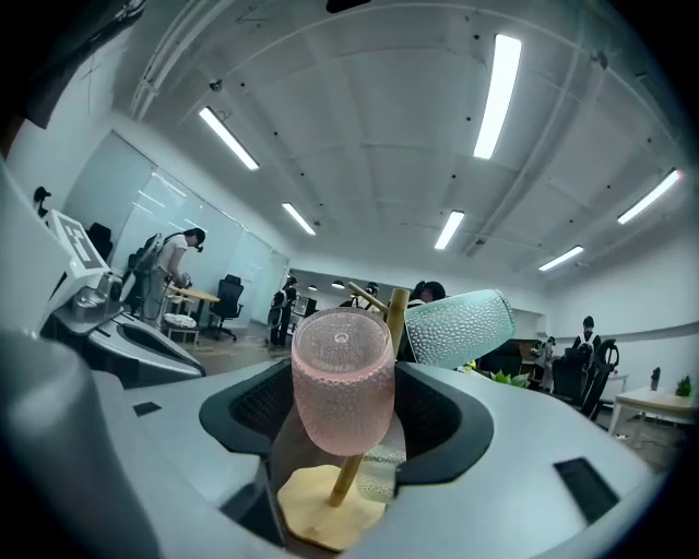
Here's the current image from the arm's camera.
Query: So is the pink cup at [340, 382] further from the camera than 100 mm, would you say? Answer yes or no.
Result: no
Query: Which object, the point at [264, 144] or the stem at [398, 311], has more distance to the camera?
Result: the point at [264, 144]
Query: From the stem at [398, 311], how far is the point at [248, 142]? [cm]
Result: 393.9 cm
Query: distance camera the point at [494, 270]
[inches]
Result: 144.8 in
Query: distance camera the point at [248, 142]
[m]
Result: 2.324 m
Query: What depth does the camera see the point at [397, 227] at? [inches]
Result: 166.9 in
